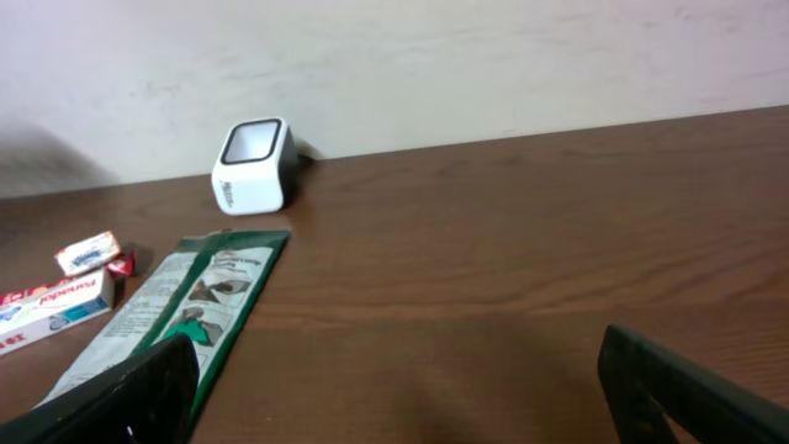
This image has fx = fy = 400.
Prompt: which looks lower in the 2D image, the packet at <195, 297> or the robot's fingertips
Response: the robot's fingertips

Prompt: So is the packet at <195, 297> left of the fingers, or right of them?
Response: left

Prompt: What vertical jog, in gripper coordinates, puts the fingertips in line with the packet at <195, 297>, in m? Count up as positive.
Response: -0.142

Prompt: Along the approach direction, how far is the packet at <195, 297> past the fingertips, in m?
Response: 0.225

